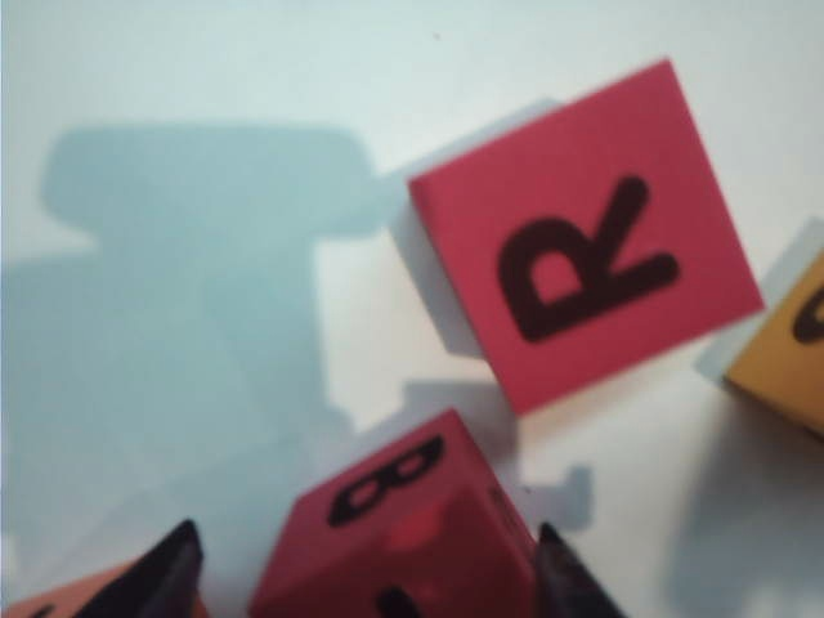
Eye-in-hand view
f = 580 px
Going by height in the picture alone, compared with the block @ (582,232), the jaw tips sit lower.
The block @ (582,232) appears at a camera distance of 4 in.
